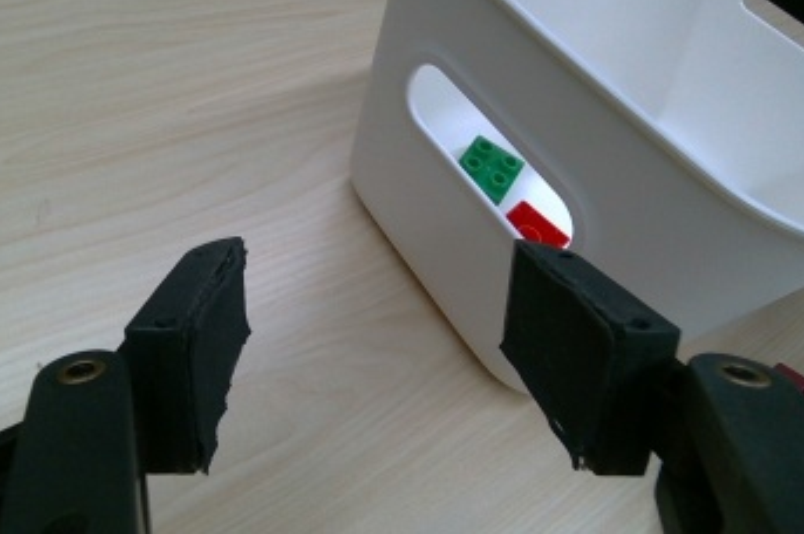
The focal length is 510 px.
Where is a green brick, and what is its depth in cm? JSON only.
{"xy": [488, 165], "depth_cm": 28.5}
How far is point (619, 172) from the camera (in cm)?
13.5
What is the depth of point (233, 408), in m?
0.215
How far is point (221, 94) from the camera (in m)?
0.312
